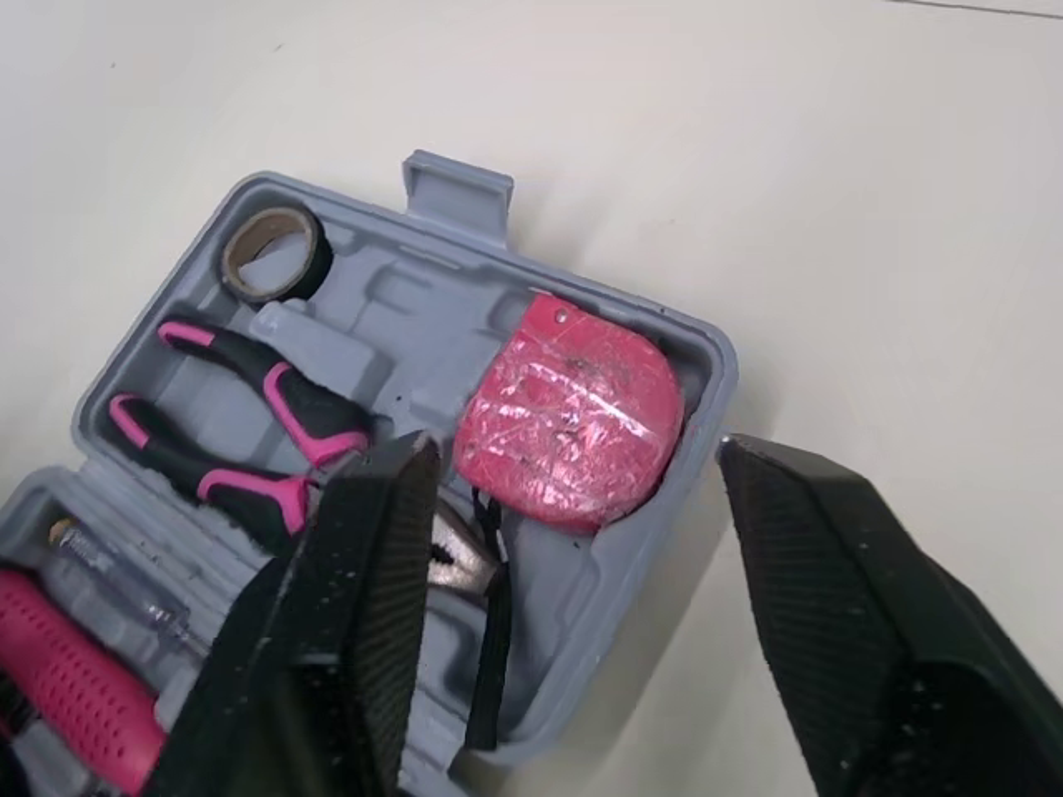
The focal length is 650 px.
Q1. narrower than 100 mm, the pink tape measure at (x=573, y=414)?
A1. Yes

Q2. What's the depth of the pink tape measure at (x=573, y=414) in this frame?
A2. 162 mm

